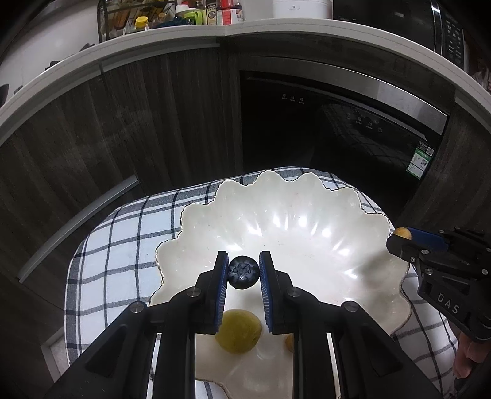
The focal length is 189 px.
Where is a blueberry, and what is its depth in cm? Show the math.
Pixel: (243, 272)
Edges: (243, 255), (243, 290)
Apparent size = 290 − 255 = 35 px
Real size ≈ 2.2 cm
Distance = focal length × real size ÷ apparent size = 189 × 2.2 ÷ 35 = 11.9 cm
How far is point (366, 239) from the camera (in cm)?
21.1
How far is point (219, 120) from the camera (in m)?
0.604
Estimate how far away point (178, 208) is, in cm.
31.3
